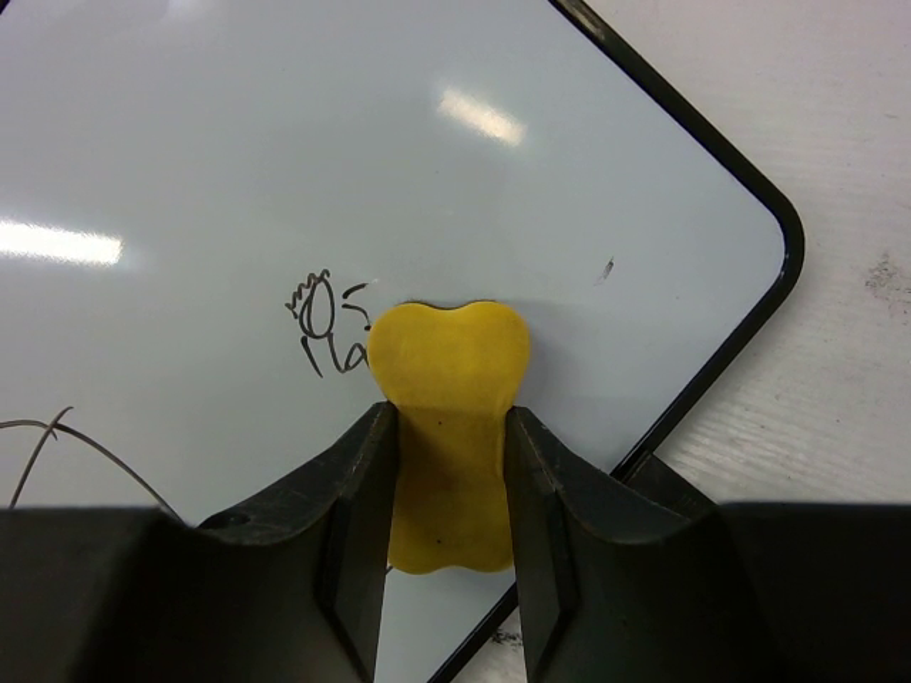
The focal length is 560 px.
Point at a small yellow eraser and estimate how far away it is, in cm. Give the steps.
Pixel: (450, 366)
Opposite edges: (448, 310), (453, 564)
Size in pixels = √((453 - 448)² + (564 - 310)²) = 254 px
Real size ≈ 6.3 cm
Depth = focal length × real size / size in pixels = 560 × 6.3 / 254 = 13.9 cm
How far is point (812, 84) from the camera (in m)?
0.18
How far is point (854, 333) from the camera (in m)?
0.16
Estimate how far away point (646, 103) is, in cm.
14.8
